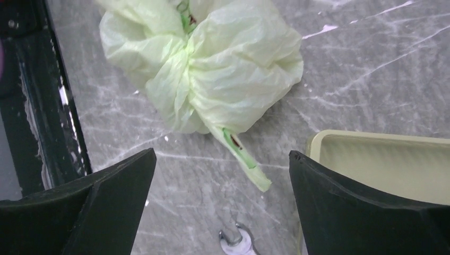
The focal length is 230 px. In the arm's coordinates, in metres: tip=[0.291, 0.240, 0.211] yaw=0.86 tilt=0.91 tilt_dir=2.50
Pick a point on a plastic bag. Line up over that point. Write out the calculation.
Plastic bag: pixel (205, 53)
Spot straight below the gripper: (233, 146)
Offset right in the image: about -0.027 m
Offset up in the image: about 0.098 m
Image right, in the arm's axes = (cos(yaw), sin(yaw)) = (cos(0.86), sin(0.86)) = (0.652, 0.758)
Image up, in the arm's axes = (-sin(yaw), cos(yaw)) = (-0.758, 0.652)
Move = offset right * image right + offset up * image up = -0.027 * (0.652, 0.758) + 0.098 * (-0.758, 0.652) = (-0.092, 0.043) m
New position = tip + move = (0.291, 0.240) + (-0.092, 0.043) = (0.199, 0.283) m
Distance to move = sqrt((-0.092)^2 + 0.043^2) = 0.102 m
Lined up already (within 0.02 m)? 0.102 >= 0.02, so no
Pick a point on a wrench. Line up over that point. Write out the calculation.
Wrench: pixel (242, 243)
Spot straight below the gripper: (233, 146)
Offset right in the image: about 0.007 m
Offset up in the image: about -0.148 m
Image right, in the arm's axes = (cos(yaw), sin(yaw)) = (cos(0.86), sin(0.86)) = (0.652, 0.758)
Image up, in the arm's axes = (-sin(yaw), cos(yaw)) = (-0.758, 0.652)
Move = offset right * image right + offset up * image up = 0.007 * (0.652, 0.758) + (-0.148) * (-0.758, 0.652) = (0.117, -0.091) m
New position = tip + move = (0.291, 0.240) + (0.117, -0.091) = (0.408, 0.149) m
Distance to move = sqrt(0.117^2 + (-0.091)^2) = 0.148 m
Lined up already (within 0.02 m)? 0.148 >= 0.02, so no
